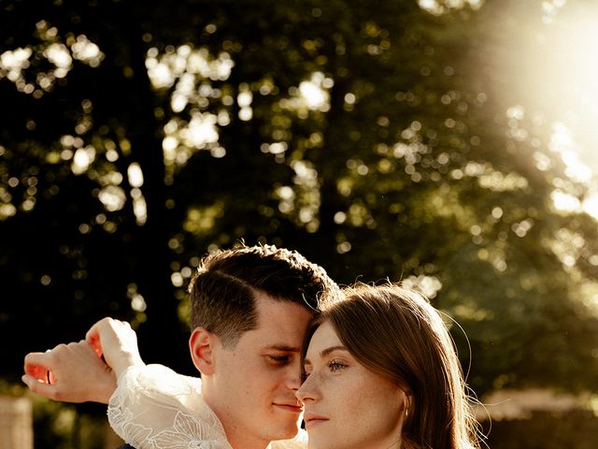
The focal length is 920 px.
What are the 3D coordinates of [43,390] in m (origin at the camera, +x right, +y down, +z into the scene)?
(-0.95, 0.62, 3.43)

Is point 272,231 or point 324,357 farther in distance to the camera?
point 272,231

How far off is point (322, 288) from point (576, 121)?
995 centimetres

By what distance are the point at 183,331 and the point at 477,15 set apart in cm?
630

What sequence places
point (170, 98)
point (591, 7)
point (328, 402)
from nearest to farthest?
point (328, 402), point (591, 7), point (170, 98)

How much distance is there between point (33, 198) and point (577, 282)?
325 inches

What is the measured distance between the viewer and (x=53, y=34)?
13352 mm

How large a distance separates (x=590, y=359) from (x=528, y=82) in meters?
4.07

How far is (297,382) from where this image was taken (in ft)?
11.5

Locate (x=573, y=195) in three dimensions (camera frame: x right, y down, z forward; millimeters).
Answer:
(3986, -428, 13359)

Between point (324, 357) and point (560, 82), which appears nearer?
point (324, 357)

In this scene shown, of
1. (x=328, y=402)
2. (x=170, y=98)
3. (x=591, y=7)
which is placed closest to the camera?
(x=328, y=402)

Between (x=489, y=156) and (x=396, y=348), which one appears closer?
(x=396, y=348)

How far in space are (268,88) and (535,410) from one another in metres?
6.99

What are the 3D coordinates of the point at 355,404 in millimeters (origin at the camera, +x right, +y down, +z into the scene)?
(195, 620, 3170)

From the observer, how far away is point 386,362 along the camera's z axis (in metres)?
3.18

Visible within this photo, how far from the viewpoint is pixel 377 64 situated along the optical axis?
1330 cm

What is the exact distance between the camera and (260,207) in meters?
13.0

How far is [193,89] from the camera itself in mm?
14891

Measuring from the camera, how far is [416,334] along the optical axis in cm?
326

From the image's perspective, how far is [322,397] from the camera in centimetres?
321

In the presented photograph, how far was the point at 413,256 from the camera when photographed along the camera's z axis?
44.7ft

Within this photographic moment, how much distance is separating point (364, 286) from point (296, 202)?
10.6 metres
